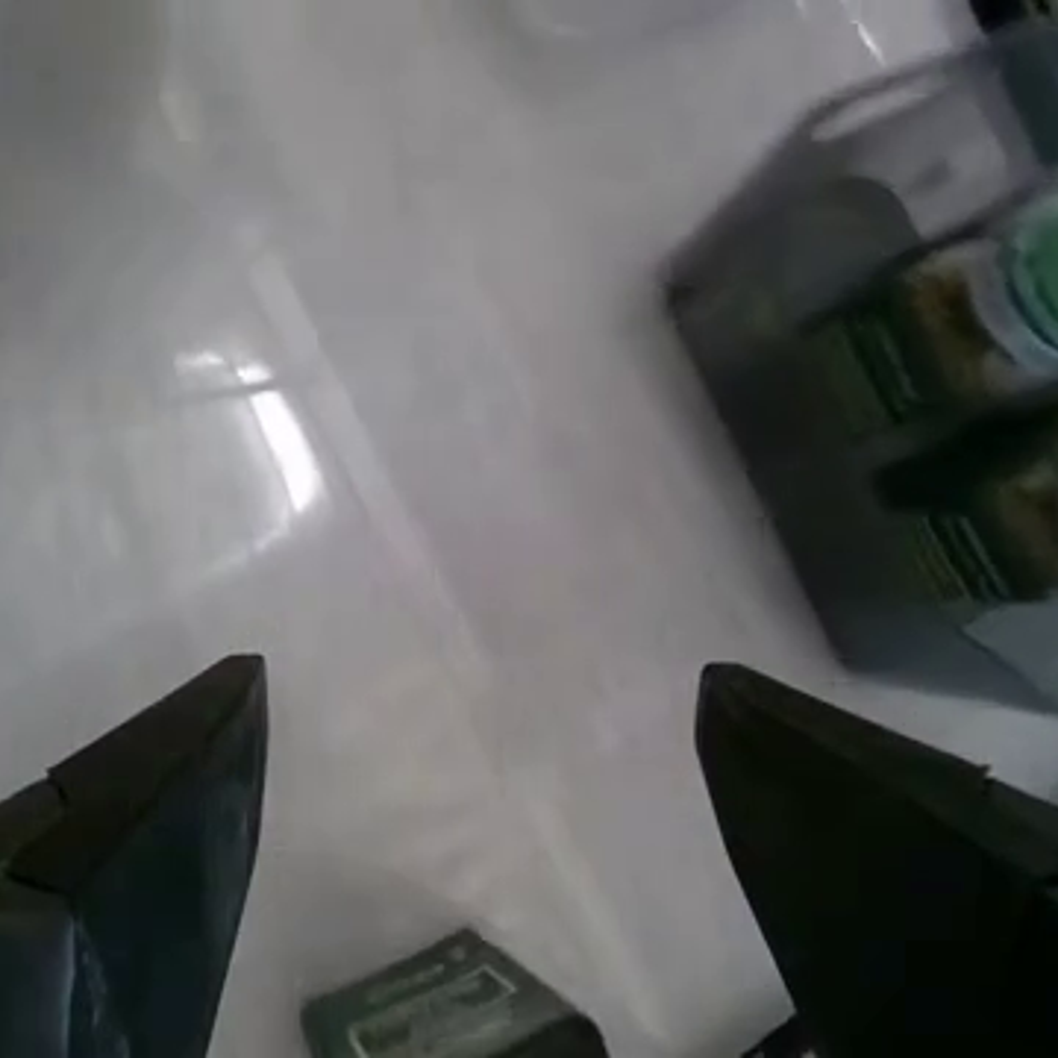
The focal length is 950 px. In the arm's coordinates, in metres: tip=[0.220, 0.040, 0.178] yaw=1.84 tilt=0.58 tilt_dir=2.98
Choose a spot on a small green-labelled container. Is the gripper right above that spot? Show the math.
Small green-labelled container: at (1012, 310)
Spot straight below the gripper: (270, 691)
Offset right in the picture ~ 0.176 m
Offset up in the picture ~ 0.098 m
Picture right, in the arm's axes = (cos(yaw), sin(yaw)) = (cos(1.84), sin(1.84)) = (-0.266, 0.964)
Picture up, in the arm's axes = (-sin(yaw), cos(yaw)) = (-0.964, -0.266)
Move = offset right * picture right + offset up * picture up = 0.176 * (-0.266, 0.964) + 0.098 * (-0.964, -0.266) = (-0.141, 0.144) m
Goal = tip + move = (0.220, 0.040) + (-0.141, 0.144) = (0.079, 0.184) m
Distance to move = sqrt((-0.141)**2 + 0.144**2) = 0.202 m
Lined up (within 0.02 m)? 0.202 >= 0.02, so no
